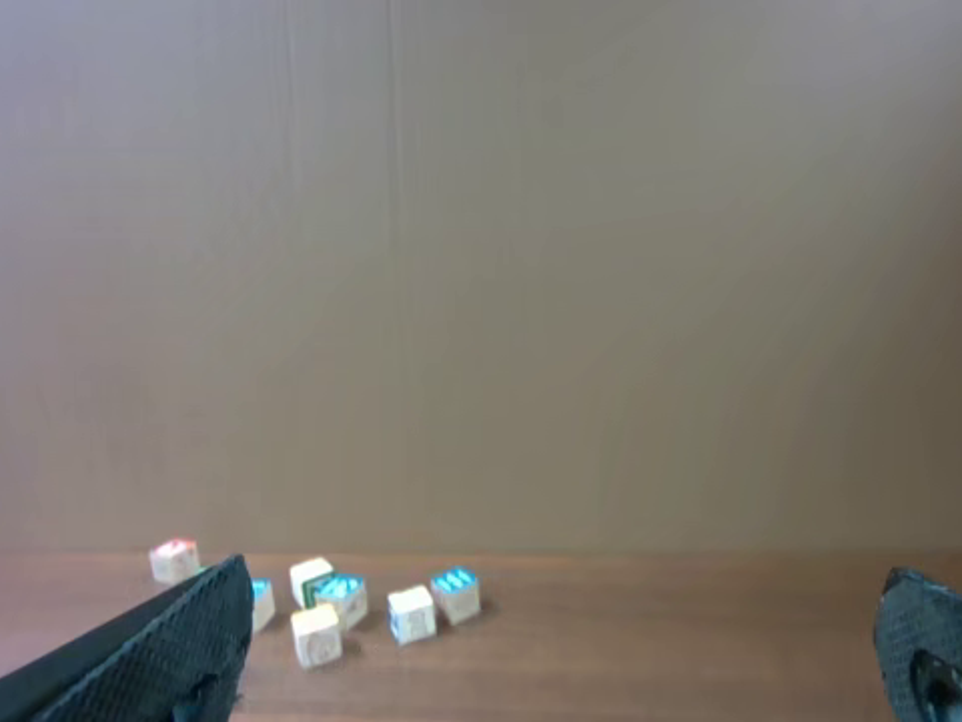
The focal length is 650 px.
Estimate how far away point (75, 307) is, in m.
0.648
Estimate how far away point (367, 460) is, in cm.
65.4
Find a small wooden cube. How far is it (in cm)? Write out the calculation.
Position in the image: (457, 590)
Endpoints: (449, 572), (468, 618)
Apparent size = √((468 − 449)² + (618 − 572)²) = 50 px
Real size ≈ 4.1 cm
Distance = focal length × real size ÷ apparent size = 650 × 4.1 ÷ 50 = 53.3 cm
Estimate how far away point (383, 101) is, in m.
0.575
